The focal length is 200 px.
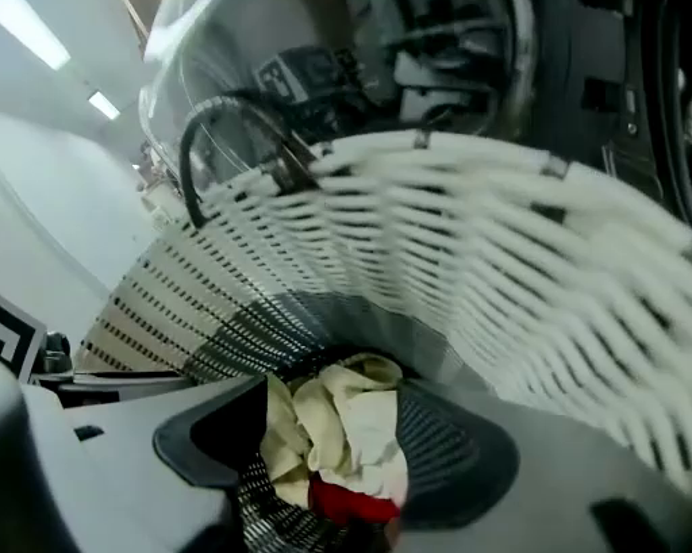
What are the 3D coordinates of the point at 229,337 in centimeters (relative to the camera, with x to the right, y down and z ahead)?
(-16.6, 8.7, 25.6)

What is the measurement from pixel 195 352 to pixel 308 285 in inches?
8.13

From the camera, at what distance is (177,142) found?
0.114 metres

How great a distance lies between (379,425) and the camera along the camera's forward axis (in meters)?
0.187

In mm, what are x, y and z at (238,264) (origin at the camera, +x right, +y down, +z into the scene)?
(-111, -13, 193)

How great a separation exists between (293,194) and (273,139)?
0.031 m

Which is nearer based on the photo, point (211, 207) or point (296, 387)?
point (211, 207)

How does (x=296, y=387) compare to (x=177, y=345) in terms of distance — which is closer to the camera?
(x=177, y=345)

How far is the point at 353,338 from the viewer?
0.283 meters

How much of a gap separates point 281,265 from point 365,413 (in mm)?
184

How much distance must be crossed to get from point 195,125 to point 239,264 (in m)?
0.132

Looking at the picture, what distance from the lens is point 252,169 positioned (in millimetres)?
107

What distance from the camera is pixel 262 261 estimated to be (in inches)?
7.34

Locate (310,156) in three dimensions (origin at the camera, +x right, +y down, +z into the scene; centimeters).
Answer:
(-1.6, -5.8, 8.8)

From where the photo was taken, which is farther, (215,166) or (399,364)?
(399,364)

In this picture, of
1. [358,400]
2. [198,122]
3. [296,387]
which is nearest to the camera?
[198,122]

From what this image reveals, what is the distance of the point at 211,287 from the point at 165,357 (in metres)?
0.139

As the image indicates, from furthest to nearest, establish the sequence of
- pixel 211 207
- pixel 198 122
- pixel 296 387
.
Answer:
pixel 296 387
pixel 211 207
pixel 198 122

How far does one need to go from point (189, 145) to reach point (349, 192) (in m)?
0.128

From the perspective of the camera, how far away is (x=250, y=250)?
17.7cm

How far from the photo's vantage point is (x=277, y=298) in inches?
9.16

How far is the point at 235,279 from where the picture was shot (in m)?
0.209

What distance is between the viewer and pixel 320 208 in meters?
0.111
